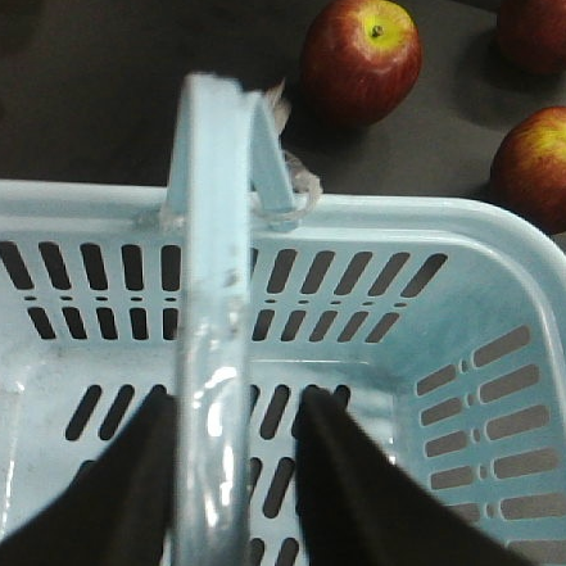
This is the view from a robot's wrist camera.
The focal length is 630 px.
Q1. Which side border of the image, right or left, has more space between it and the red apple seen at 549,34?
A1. left

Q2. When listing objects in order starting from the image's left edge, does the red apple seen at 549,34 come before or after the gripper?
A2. after

